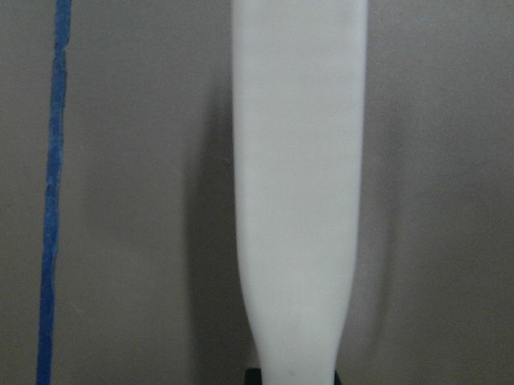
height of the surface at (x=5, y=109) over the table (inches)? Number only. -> 0.0
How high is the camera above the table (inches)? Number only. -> 9.0
